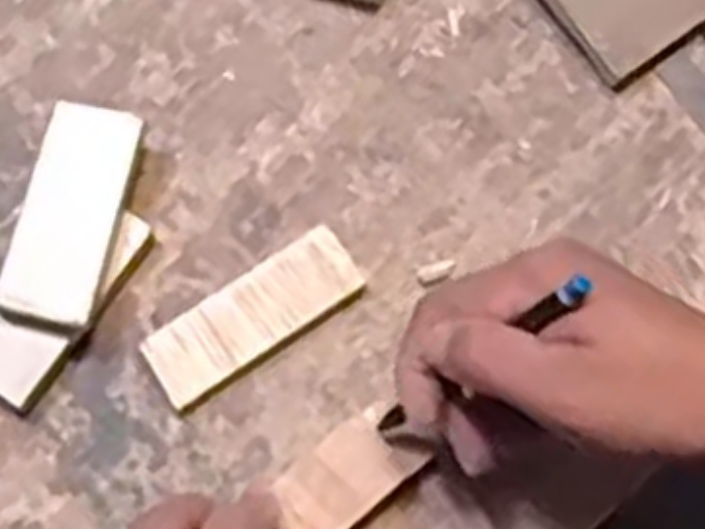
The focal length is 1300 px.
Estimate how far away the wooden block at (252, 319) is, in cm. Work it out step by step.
Endpoints: (156, 381), (347, 251)
Actual span: about 8.8 cm
Span in the image = sqrt((347 - 156)^2 + (381 - 251)^2) = 231 px
Distance = focal length * actual span / span in the image = 1300 * 8.8 / 231 = 49.5 cm
